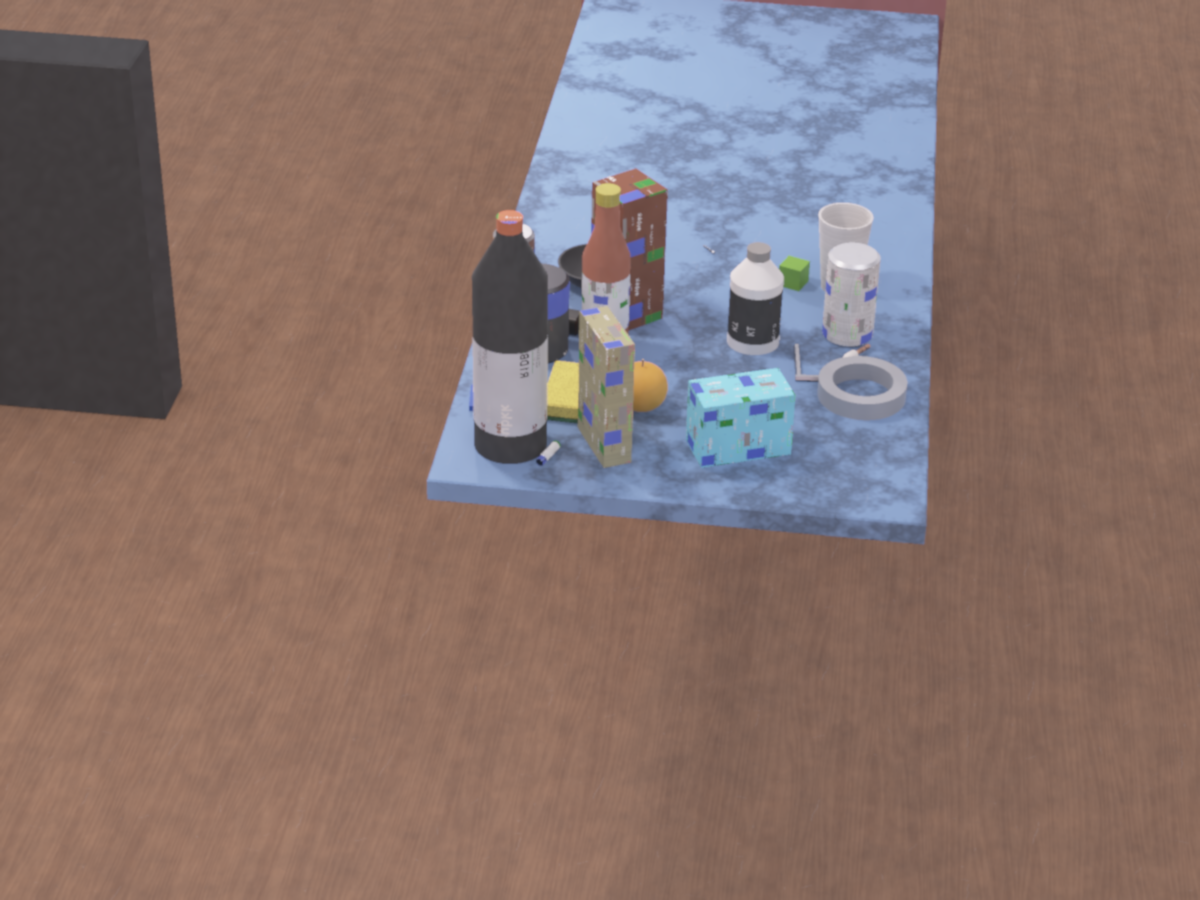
**Question:** The bottle near (x=755, y=303) — depth in feet? Number only.
**Answer:** 9.8

**Question:** Tell me if the hex key near (x=799, y=368) is beyond 18 ft from the camera. Return a boolean.
**Answer:** False

**Question:** depth of the box near (x=740, y=417)
Report lengths in feet. Number only.
**Answer:** 9.1

**Question:** Verify: the spot at (x=590, y=425) has smaller depth from the camera than the spot at (x=78, y=162). Return a boolean.
**Answer:** True

**Question:** Using depth, how far is the bottle near (x=755, y=303) from the spot at (x=659, y=237) in feet? Number only.
**Answer:** 0.5

**Question:** Between the spot at (x=713, y=429) and the hex key near (x=799, y=368), how far is it in feet? Number only.
**Answer:** 0.8

**Question:** Report the depth value at the spot at (x=846, y=282). Report lengths in feet. Number only.
**Answer:** 9.8

